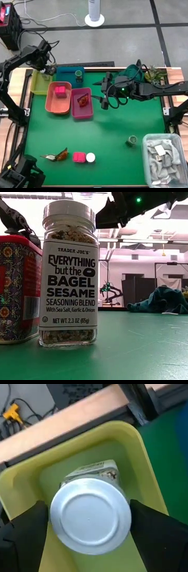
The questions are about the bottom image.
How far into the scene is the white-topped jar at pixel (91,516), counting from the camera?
About 88 millimetres from the camera.
